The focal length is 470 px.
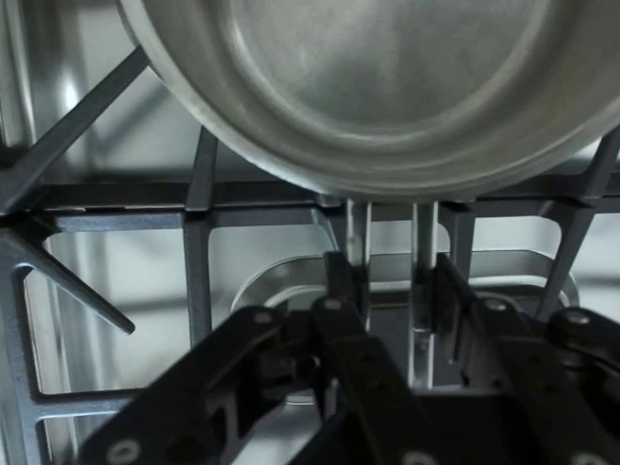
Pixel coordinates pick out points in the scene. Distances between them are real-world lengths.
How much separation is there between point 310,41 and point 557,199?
190 millimetres

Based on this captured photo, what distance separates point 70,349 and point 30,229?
9.4 cm

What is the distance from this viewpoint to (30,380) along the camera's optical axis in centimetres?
25.6

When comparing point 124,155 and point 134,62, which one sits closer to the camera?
point 134,62

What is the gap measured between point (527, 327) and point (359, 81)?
121 mm

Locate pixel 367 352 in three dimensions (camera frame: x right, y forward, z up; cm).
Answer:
(1.2, 9.9, -2.5)

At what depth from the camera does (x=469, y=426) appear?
0.087 metres

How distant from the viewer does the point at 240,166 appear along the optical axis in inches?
10.65

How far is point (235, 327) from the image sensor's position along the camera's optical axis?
0.114 meters

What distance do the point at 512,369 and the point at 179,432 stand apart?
0.064 metres

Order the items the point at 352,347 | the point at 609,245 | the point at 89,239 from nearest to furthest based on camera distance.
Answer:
the point at 352,347, the point at 89,239, the point at 609,245

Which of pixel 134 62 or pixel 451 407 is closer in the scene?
pixel 451 407

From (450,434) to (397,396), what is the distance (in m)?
0.012

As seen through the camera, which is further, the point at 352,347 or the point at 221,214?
the point at 221,214

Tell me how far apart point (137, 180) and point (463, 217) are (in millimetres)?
194

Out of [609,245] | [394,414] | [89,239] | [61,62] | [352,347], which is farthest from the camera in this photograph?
[609,245]

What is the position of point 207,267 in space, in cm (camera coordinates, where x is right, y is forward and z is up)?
(-5.6, 25.7, -1.9)

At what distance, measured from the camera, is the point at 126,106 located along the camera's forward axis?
0.911 ft

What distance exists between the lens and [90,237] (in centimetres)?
29.7

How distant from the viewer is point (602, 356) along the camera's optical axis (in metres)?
0.110

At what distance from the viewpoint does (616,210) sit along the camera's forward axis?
12.01 inches

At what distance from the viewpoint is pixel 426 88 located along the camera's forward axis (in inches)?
7.79

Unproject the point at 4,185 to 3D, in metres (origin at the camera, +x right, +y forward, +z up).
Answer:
(-0.149, 0.228, 0.023)
